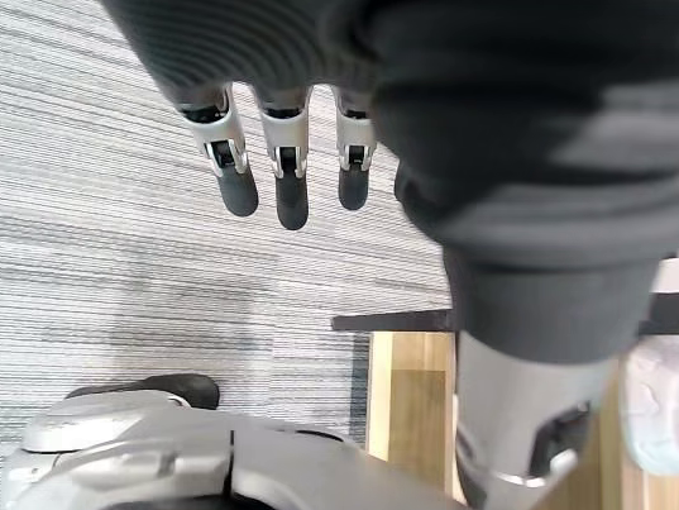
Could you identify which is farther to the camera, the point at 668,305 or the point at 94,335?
the point at 94,335

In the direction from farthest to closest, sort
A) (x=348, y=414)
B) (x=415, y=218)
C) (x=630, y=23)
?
(x=348, y=414)
(x=415, y=218)
(x=630, y=23)

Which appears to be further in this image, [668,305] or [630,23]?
[668,305]

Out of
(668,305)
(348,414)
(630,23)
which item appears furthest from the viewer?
(348,414)

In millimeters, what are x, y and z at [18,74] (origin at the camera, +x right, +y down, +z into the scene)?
(-401, -225, 464)

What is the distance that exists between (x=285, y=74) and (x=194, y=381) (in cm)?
48.8

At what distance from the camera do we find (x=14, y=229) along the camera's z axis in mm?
440

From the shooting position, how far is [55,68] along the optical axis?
18.99 inches

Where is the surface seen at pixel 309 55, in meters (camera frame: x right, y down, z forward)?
(-0.006, -0.036, 0.070)

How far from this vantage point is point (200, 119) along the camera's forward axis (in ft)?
0.393

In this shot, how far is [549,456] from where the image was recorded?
67 millimetres

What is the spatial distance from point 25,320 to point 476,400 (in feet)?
1.772

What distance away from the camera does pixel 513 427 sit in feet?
0.215

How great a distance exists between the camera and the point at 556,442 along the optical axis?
0.214ft

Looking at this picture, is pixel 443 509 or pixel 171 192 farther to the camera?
pixel 171 192

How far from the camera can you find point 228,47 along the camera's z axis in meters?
0.071

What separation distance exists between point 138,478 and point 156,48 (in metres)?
0.093

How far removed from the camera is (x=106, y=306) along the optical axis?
46.9cm

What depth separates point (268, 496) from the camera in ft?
0.245

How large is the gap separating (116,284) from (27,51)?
31.4cm

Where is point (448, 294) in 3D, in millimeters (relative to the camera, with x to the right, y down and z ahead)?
(198, 73, 701)

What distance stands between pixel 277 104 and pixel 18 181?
499 millimetres

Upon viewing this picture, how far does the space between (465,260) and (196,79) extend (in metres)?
0.068
